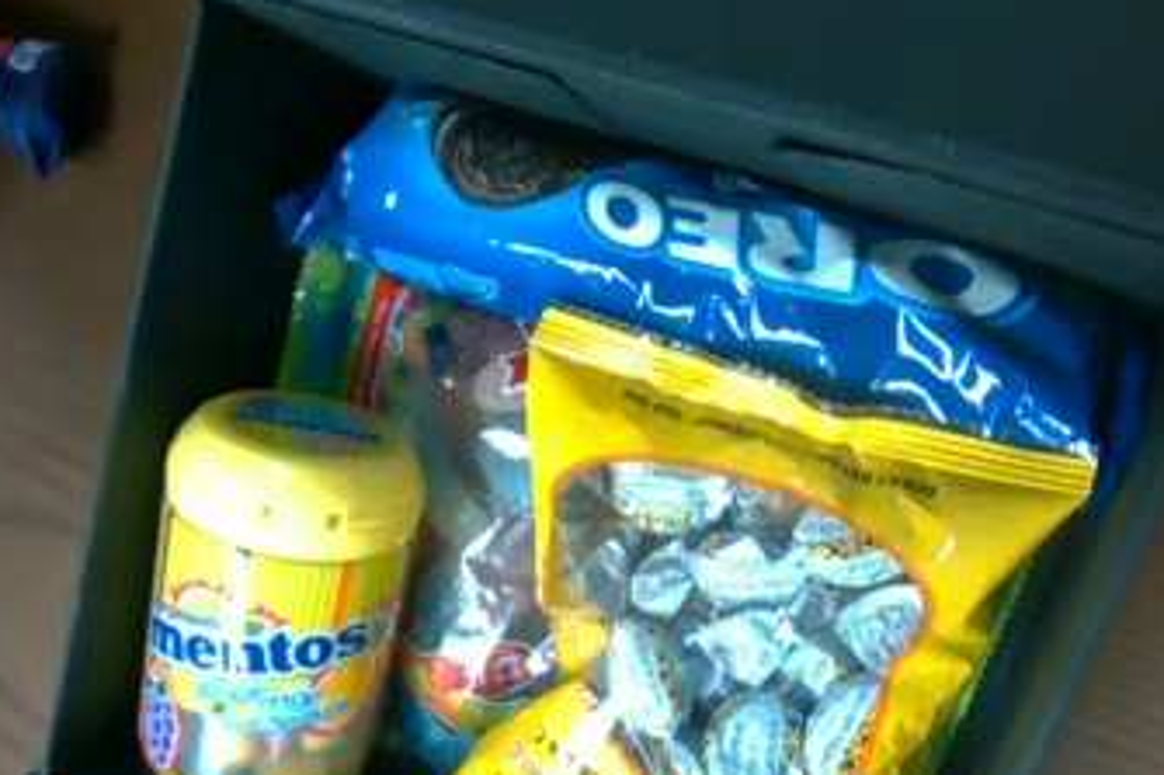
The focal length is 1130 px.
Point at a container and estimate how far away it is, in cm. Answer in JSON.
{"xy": [297, 477], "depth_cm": 23.8}
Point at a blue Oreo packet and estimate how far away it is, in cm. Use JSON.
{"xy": [495, 206], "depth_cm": 23.9}
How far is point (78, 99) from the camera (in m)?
0.323
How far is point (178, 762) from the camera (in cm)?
26.1
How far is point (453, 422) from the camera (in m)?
0.267
